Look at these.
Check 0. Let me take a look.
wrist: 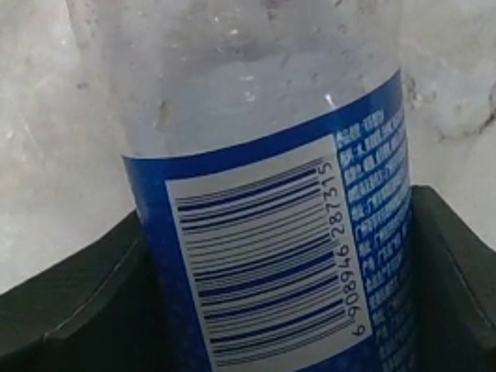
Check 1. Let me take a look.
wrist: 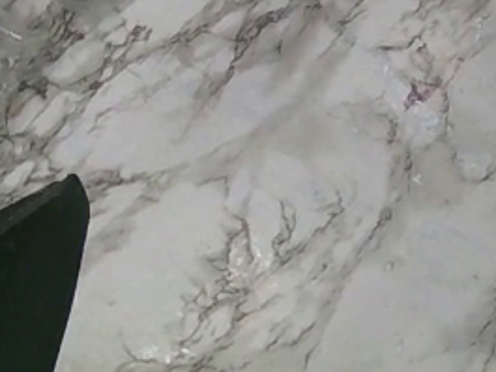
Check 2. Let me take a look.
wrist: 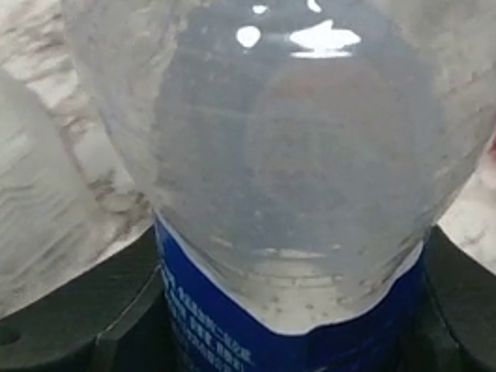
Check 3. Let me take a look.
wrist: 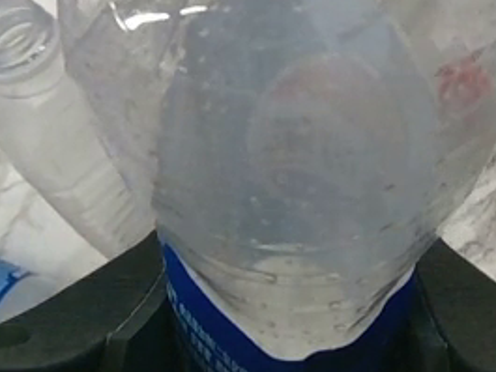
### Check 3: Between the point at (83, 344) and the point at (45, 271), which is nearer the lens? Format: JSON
{"answer": "point at (83, 344)"}

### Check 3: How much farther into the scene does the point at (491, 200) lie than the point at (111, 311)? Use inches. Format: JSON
{"answer_in": 15.5}

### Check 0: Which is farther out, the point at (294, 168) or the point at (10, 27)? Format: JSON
{"answer": "point at (10, 27)"}

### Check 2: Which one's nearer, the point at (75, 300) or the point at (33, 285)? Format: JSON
{"answer": "point at (75, 300)"}

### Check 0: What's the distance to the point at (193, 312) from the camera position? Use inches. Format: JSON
{"answer_in": 4.3}

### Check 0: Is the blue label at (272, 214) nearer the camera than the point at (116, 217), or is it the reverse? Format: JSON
{"answer": "blue label at (272, 214)"}

